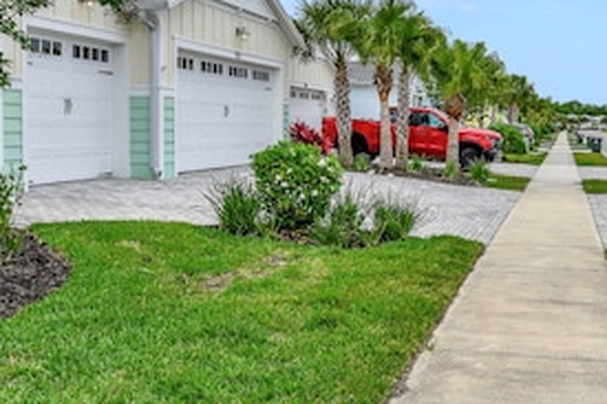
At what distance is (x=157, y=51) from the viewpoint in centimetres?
1639

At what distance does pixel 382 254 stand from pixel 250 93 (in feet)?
42.5

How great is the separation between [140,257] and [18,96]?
21.6 feet

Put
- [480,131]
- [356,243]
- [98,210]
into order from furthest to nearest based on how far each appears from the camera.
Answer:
[480,131] > [98,210] > [356,243]

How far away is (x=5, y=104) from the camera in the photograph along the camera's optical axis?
1369 centimetres

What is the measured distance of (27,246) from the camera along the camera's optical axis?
9.01 m

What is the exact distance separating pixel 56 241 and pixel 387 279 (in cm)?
376

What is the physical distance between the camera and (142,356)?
5.33 meters

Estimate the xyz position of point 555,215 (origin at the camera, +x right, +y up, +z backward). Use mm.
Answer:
(4380, -261, -13578)

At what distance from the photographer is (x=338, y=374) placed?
195 inches

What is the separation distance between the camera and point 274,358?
5.28m

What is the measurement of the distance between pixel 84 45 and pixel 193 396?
41.2 ft

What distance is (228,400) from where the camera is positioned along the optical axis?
14.9ft

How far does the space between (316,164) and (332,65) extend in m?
16.9

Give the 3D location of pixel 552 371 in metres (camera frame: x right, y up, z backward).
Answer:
(1.59, -1.09, -5.05)

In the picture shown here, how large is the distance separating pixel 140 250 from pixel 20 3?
9.03 feet

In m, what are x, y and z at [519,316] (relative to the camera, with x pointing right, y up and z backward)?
(1.78, -0.95, -6.51)

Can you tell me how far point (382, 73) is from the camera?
2369 centimetres

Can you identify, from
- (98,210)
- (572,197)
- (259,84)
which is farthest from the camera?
(259,84)

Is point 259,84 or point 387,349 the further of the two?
point 259,84

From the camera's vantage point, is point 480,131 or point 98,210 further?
point 480,131

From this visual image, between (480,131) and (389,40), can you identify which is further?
(480,131)

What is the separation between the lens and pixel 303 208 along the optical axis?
33.9 ft
